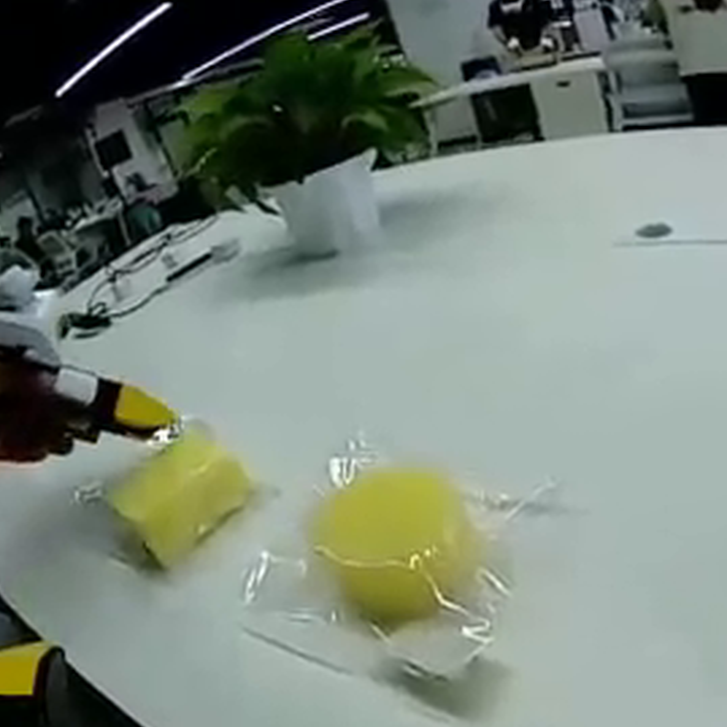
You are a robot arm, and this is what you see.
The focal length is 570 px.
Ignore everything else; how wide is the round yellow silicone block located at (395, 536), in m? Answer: About 0.072 meters, judging by the image.
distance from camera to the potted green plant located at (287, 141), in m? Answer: Somewhere near 0.694 meters.
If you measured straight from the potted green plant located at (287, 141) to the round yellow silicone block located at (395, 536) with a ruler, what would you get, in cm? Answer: About 61.4 centimeters apart.
